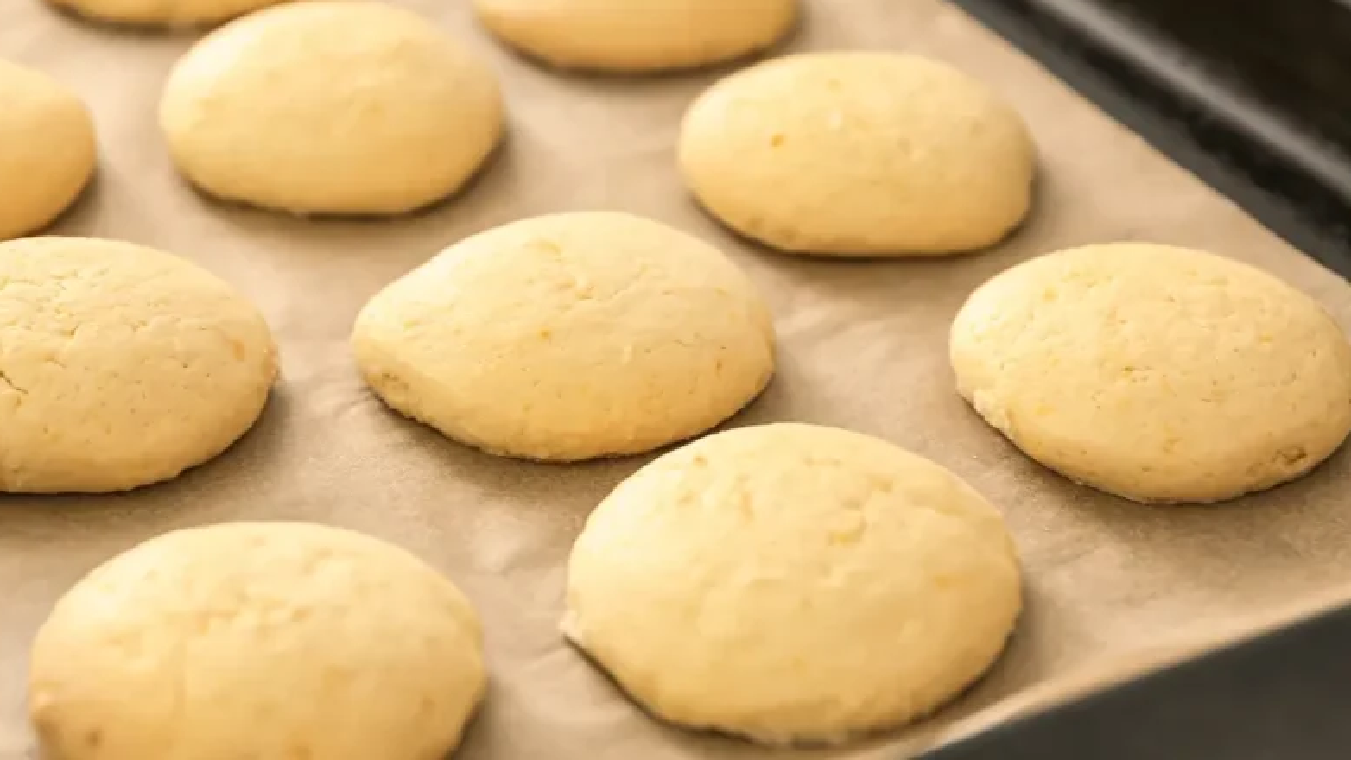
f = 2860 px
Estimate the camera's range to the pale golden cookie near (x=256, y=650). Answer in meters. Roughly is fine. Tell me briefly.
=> In camera coordinates, the pale golden cookie near (x=256, y=650) has a depth of 0.40 meters.
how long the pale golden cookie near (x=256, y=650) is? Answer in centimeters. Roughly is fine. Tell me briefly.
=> Measured end to end, the pale golden cookie near (x=256, y=650) is approximately 6 centimeters.
